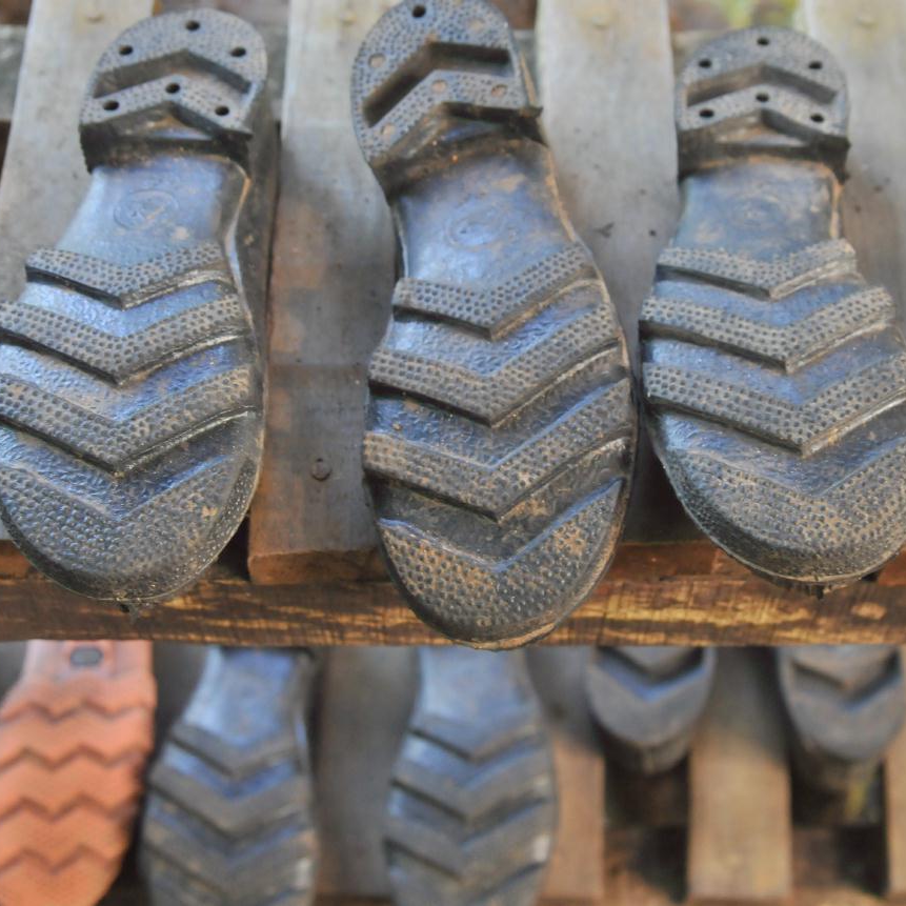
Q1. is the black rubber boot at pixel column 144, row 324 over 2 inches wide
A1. Yes.

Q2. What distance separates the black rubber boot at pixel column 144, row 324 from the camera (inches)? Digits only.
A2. 35.3

